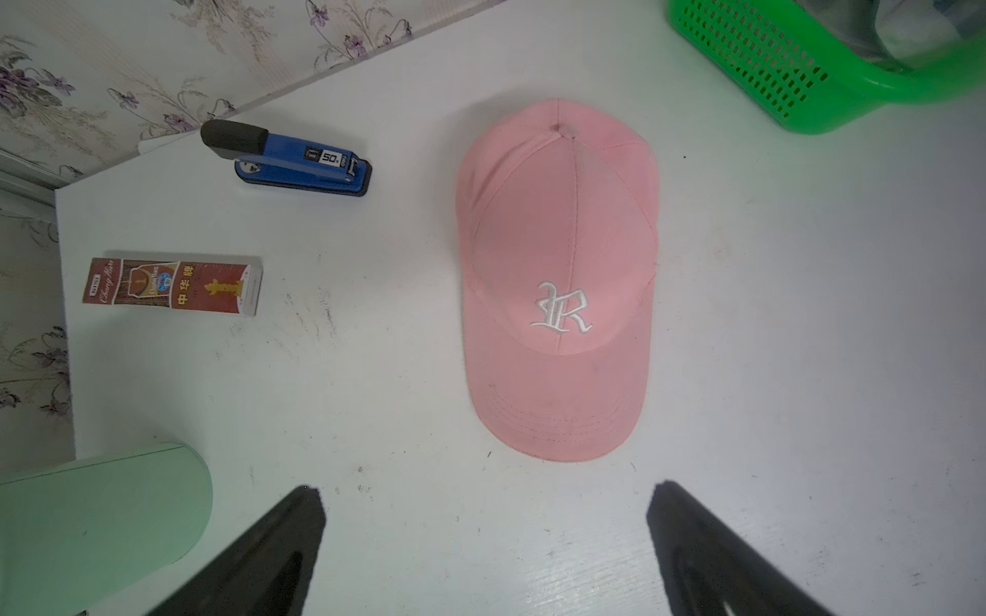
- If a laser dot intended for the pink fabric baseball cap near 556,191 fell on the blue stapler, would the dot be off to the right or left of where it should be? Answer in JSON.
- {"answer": "left"}
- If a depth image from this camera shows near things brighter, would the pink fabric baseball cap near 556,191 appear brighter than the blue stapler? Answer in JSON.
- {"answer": "yes"}
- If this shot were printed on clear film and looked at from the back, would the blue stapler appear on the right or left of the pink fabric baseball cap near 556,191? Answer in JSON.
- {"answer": "right"}
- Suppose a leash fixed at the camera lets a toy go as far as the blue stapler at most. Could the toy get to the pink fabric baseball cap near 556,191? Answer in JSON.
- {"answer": "yes"}
